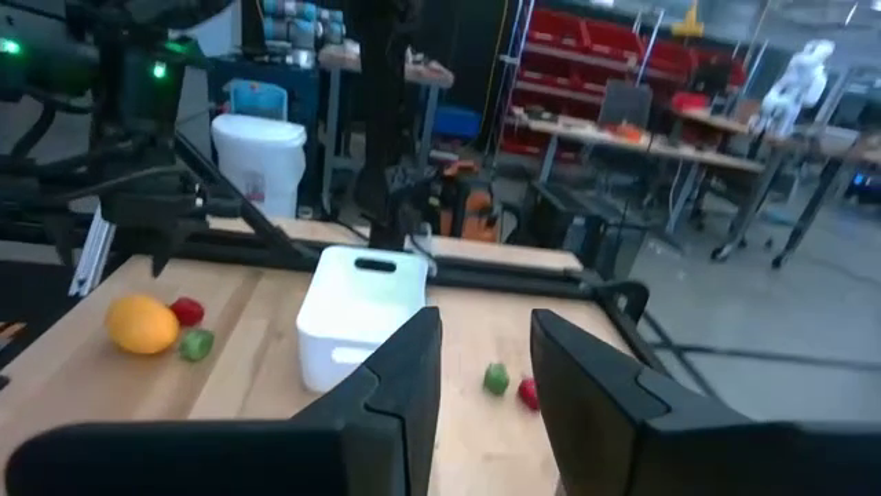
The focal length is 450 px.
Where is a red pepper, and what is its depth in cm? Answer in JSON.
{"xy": [187, 309], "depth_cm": 51.7}
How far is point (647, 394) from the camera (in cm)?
6.5
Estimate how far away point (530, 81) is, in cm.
443.8
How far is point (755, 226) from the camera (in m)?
4.298
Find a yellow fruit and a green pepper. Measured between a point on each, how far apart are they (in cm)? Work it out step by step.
Yellow fruit: pixel (142, 324), depth ≈ 45.5 cm
Green pepper: pixel (197, 342), depth ≈ 47.6 cm
Offset across the image ≈ 5.1 cm
Depth offset = 47.6 - 45.5 = 2.1 cm
Total distance = √(offset across the image² + depth offset²) = √(5.1² + 2.1²) = 5.5 cm
